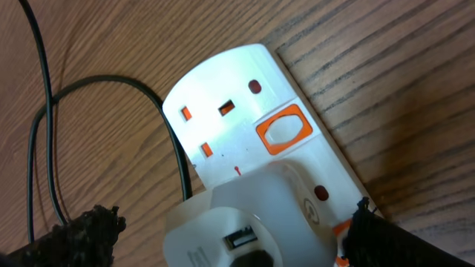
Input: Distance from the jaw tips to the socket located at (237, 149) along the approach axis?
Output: Roughly 2.9 cm ahead of the tips.
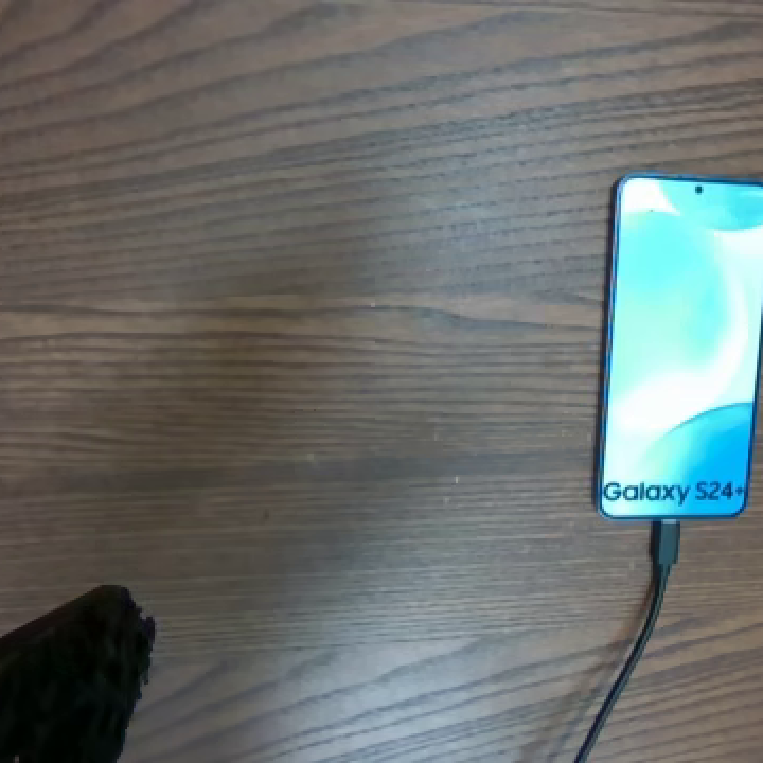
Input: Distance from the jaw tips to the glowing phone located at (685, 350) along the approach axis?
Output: Roughly 22.0 cm ahead of the tips.
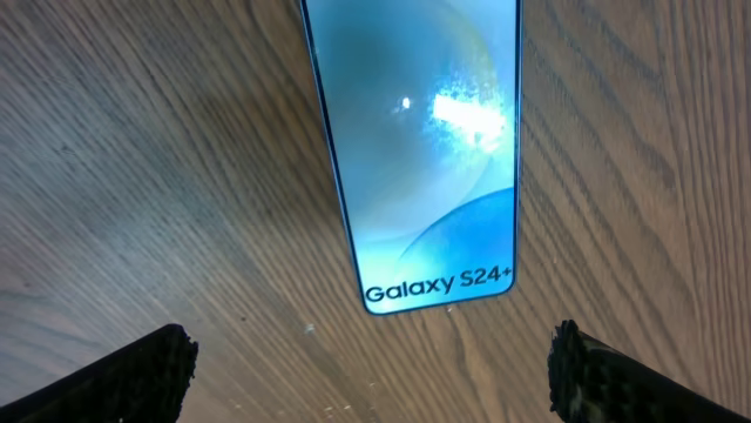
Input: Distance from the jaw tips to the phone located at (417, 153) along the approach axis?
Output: Roughly 7.5 cm ahead of the tips.
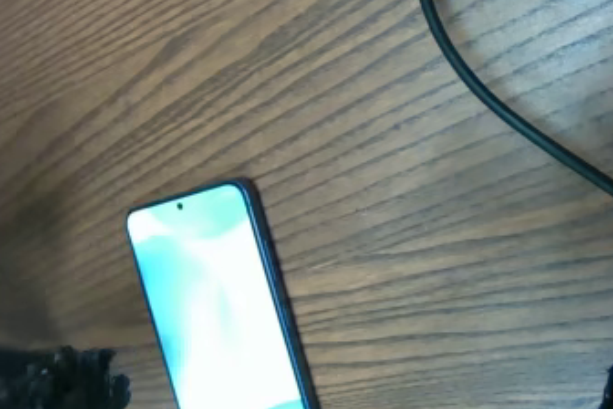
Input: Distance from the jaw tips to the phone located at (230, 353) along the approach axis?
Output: Roughly 13.9 cm ahead of the tips.
